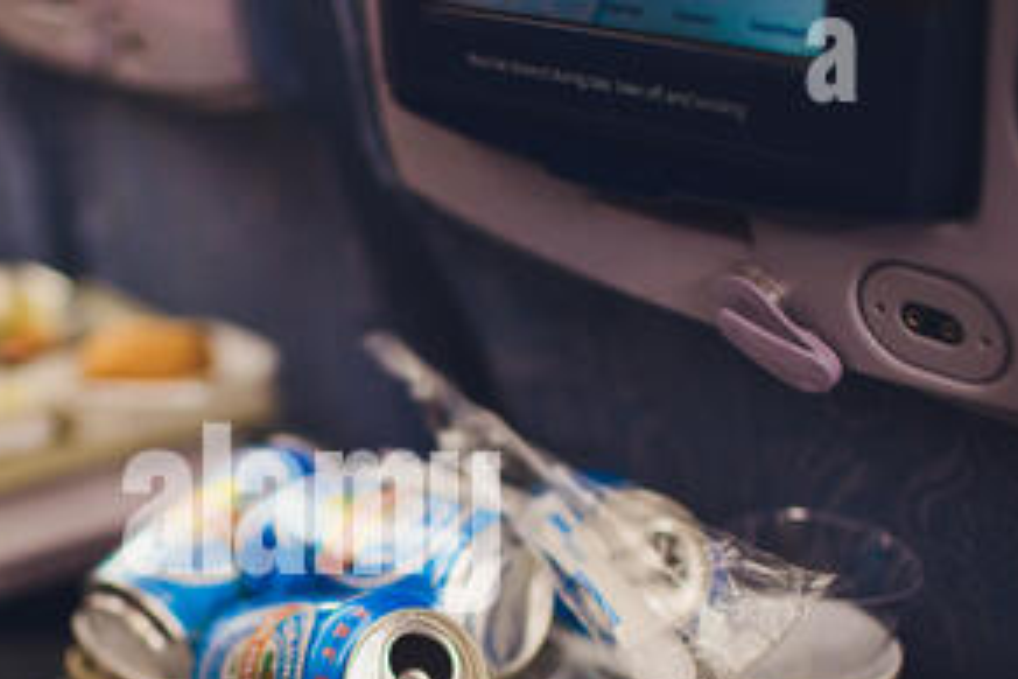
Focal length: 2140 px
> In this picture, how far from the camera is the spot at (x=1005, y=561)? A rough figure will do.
71 cm
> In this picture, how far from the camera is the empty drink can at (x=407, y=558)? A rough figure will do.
71 cm
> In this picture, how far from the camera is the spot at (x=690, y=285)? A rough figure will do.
72 cm
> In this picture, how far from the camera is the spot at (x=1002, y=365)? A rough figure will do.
63 cm
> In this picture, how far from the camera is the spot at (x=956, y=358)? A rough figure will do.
64 cm
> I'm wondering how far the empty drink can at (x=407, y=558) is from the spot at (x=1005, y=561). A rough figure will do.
20 cm
